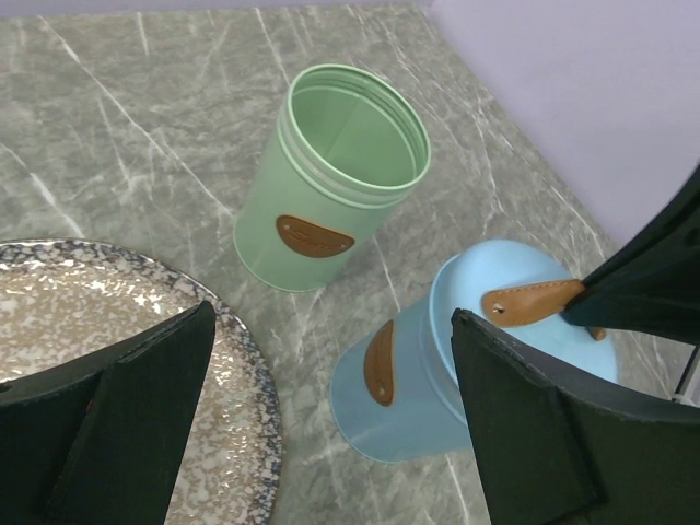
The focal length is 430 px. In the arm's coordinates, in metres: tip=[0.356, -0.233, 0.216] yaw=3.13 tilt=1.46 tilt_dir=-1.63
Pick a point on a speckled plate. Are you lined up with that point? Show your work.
Speckled plate: pixel (77, 298)
Going straight down, the gripper lands at: (227, 423)
Gap right in the picture ≈ -0.116 m
Gap up in the picture ≈ 0.071 m
Picture right, in the arm's axes = (cos(yaw), sin(yaw)) = (cos(3.13), sin(3.13)) = (-1.000, 0.012)
Picture up, in the arm's axes = (-sin(yaw), cos(yaw)) = (-0.012, -1.000)
Move = gap right × picture right + gap up × picture up = -0.116 × (-1.000, 0.012) + 0.071 × (-0.012, -1.000) = (0.115, -0.072) m
Target = tip + move = (0.356, -0.233) + (0.115, -0.072) = (0.471, -0.305) m
Distance to move = √(0.115² + (-0.072)²) = 0.136 m
Lined up (within 0.02 m)? 0.136 ≥ 0.02, so no
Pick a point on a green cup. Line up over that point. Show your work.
Green cup: pixel (346, 153)
Going straight down, the gripper lands at: (227, 423)
Gap right in the picture ≈ 0.051 m
Gap up in the picture ≈ 0.210 m
Picture right, in the arm's axes = (cos(yaw), sin(yaw)) = (cos(3.13), sin(3.13)) = (-1.000, 0.012)
Picture up, in the arm's axes = (-sin(yaw), cos(yaw)) = (-0.012, -1.000)
Move = gap right × picture right + gap up × picture up = 0.051 × (-1.000, 0.012) + 0.210 × (-0.012, -1.000) = (-0.054, -0.209) m
Target = tip + move = (0.356, -0.233) + (-0.054, -0.209) = (0.302, -0.442) m
Distance to move = √((-0.054)² + (-0.209)²) = 0.216 m
Lined up already (within 0.02 m)? 0.216 ≥ 0.02, so no
